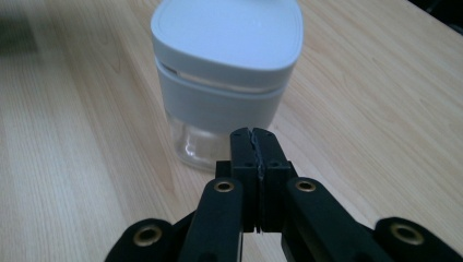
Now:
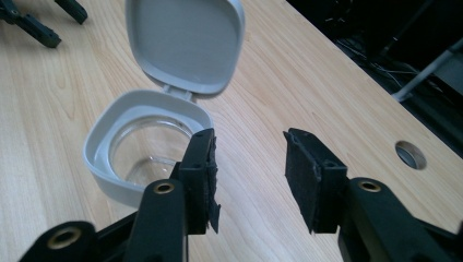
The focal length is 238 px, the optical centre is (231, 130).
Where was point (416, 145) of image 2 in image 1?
out of view
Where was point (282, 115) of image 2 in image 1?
[338, 61]
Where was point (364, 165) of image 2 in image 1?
[441, 111]
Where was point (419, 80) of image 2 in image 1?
out of view
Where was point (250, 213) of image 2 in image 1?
[318, 161]
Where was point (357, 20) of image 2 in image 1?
out of view
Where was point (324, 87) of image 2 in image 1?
[382, 32]
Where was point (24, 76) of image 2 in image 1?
[68, 34]
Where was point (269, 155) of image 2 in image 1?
[330, 102]
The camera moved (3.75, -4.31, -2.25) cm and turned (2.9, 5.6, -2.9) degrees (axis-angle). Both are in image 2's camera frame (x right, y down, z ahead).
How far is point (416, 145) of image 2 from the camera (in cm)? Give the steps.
Same point in image 1: out of view, so can't triangulate
Depth by eye: about 36.3 cm
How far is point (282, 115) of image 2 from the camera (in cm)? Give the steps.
Same point in image 1: (338, 61)
Lens distortion: small
Corrected for the turn = (338, 61) rotated by (-2.9, -5.6, 2.9) degrees = (313, 81)
Parallax in y = 81 - 115 = -34 px
Pixels from centre = 81 - 130 = -49 px
Depth = (focal length * move down - pixels from centre * move ahead) / parallax = (238 * (-4.31) - (-49) * (-2.25)) / (-34) = (-1025.78 - 110.25) / (-34) = -1136.03 / (-34) = 33.4 cm
